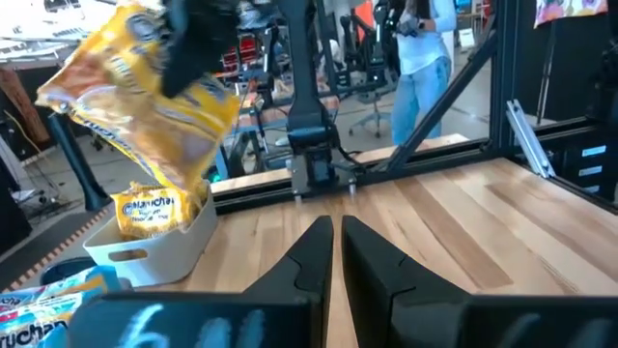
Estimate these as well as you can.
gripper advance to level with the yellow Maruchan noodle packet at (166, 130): 18.0 cm
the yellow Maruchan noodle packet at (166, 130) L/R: Left
